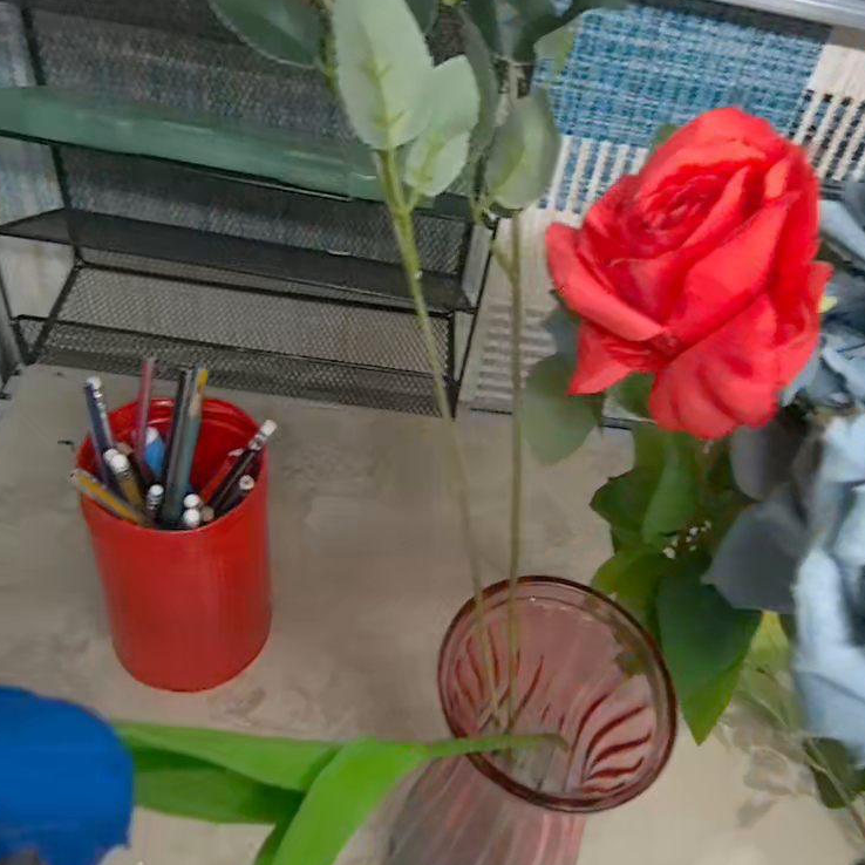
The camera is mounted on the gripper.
Input: Which is the more faraway one, the red rose or the pink vase?
Output: the pink vase
Input: I need the width of the red rose. In inches, please. Roughly is fine. Write numbers in words.
Output: three inches
Input: Judging from the image, how far is the red rose at (690, 280) from the pink vase at (488, 832) (inches)? Roughly is fine. Write numbers in words.
Output: nine inches
